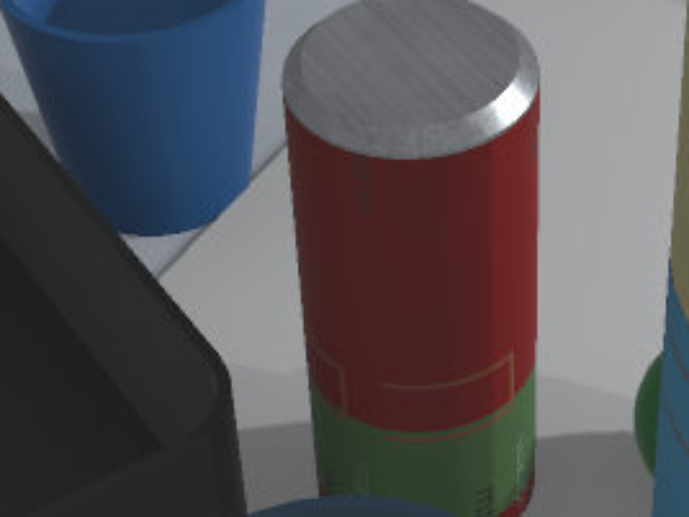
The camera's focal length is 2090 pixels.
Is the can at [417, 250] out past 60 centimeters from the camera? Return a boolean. False
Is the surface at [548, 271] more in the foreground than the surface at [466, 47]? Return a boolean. False
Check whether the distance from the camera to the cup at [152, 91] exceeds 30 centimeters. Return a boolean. True
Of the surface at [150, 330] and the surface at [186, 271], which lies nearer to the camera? The surface at [150, 330].
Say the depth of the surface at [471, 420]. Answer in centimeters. 46.6 centimeters.
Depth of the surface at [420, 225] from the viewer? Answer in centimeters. 42.3 centimeters.
